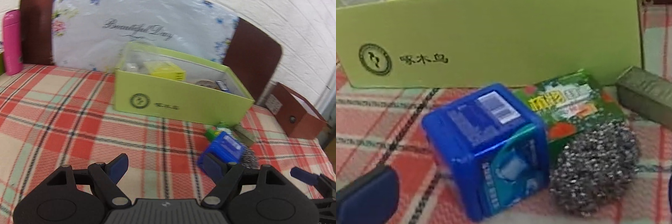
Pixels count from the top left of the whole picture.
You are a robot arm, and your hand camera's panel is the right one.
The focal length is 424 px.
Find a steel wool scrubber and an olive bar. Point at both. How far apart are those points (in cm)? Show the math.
Steel wool scrubber: at (593, 166), depth ~ 21.3 cm
Olive bar: at (657, 99), depth ~ 27.3 cm
Offset in the image plane ~ 6.0 cm
Depth offset = 27.3 - 21.3 = 6.0 cm
Straight-line distance = sqrt(offset in the image plane**2 + depth offset**2) = sqrt(6.0**2 + 6.0**2) = 8.5 cm
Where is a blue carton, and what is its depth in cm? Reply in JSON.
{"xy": [487, 147], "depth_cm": 21.6}
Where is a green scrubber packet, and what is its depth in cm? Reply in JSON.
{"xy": [571, 104], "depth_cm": 28.7}
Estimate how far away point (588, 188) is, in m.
0.207
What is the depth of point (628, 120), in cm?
29.3
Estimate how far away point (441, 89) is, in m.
0.362
